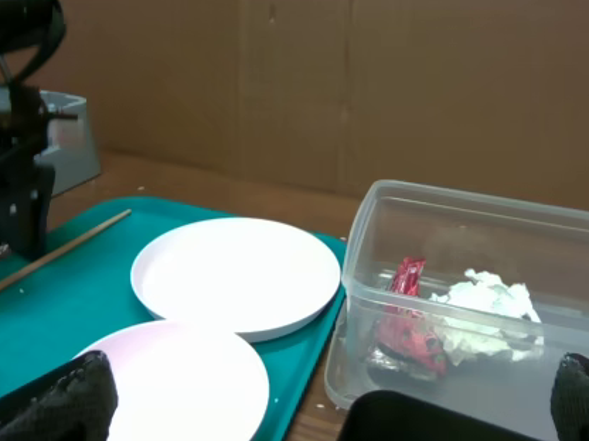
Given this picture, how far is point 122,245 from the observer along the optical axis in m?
0.488

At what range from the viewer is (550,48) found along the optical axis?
0.482 m

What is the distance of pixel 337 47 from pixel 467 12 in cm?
15.8

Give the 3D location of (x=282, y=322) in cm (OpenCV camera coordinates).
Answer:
(-0.9, 8.2, 37.0)

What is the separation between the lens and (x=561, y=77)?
490mm

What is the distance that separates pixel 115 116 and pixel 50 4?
39.6 cm

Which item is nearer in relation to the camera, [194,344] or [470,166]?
[194,344]

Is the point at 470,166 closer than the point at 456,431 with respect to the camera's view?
No

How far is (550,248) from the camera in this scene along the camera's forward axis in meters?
0.400

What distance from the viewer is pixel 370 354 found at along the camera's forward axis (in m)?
0.289

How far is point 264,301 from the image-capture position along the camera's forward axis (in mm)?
406

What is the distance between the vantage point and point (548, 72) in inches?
19.38

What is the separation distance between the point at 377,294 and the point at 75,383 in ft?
0.659

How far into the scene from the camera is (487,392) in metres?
0.274

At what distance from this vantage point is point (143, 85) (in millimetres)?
683

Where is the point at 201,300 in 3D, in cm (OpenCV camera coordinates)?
(-7.9, 6.9, 40.5)

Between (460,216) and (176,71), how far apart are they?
451 millimetres

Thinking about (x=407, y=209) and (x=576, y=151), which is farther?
(x=576, y=151)

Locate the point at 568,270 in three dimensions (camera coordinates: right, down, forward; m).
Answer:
(0.253, 0.047, 0.404)

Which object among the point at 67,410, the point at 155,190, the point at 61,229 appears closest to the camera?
the point at 67,410

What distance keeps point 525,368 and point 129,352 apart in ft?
0.795

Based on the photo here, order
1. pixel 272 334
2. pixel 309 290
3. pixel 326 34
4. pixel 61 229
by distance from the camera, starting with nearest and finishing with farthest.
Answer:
pixel 272 334, pixel 309 290, pixel 61 229, pixel 326 34

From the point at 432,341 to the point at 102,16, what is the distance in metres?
0.637
